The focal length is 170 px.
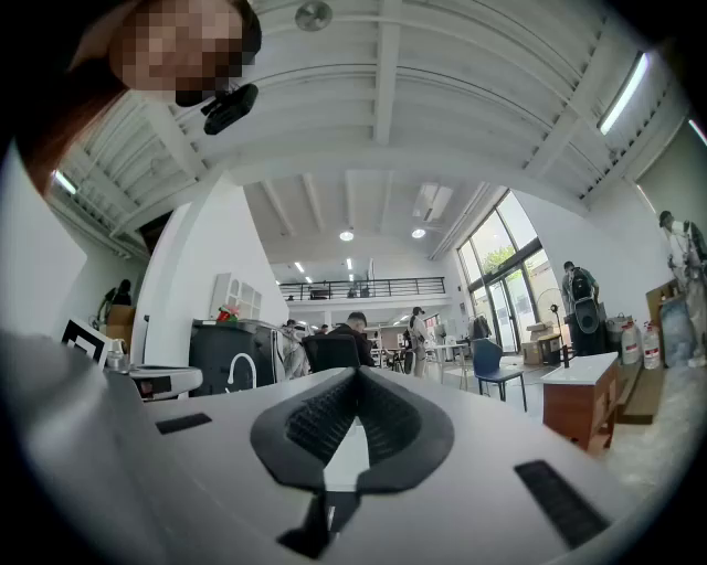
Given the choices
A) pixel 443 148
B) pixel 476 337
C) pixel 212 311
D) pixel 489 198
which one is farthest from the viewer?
pixel 476 337

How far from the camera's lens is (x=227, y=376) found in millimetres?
918

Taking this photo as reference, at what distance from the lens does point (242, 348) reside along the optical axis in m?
1.01

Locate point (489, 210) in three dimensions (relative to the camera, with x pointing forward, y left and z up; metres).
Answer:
(4.485, -4.500, 2.468)

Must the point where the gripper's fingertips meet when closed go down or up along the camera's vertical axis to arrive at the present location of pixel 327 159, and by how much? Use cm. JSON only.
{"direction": "up", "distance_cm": 120.3}

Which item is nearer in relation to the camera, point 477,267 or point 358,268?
point 477,267

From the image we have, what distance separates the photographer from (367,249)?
738.8 centimetres

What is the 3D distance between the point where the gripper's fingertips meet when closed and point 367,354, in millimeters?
1289

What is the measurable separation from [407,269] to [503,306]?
13.932 ft

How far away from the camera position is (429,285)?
7.38 metres

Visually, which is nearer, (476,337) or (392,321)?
(476,337)

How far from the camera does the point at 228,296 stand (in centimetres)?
221.7

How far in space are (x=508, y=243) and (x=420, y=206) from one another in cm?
328.8

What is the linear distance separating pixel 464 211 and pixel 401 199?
231.0cm

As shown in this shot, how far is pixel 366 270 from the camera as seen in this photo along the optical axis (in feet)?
25.18

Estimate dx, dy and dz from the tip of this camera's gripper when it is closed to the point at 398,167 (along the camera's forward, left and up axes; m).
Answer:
(1.314, -0.418, 1.193)

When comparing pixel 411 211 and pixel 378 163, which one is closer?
pixel 378 163

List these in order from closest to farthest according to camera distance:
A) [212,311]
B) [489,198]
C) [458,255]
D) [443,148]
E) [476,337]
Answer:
[443,148]
[212,311]
[489,198]
[476,337]
[458,255]

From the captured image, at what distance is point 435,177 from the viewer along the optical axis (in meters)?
4.68

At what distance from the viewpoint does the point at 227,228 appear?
2434mm

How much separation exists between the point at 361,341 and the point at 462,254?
7103 mm

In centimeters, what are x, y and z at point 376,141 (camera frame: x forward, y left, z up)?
(129.3, -18.7, 133.5)

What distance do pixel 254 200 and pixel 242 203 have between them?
10.784 ft

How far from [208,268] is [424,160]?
3145mm

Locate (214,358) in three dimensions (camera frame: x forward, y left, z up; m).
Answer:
(0.948, 1.035, -0.549)

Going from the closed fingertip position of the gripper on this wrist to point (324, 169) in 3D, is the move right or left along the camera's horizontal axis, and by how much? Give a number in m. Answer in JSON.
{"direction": "left", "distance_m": 0.302}

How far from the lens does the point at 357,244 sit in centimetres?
743.4
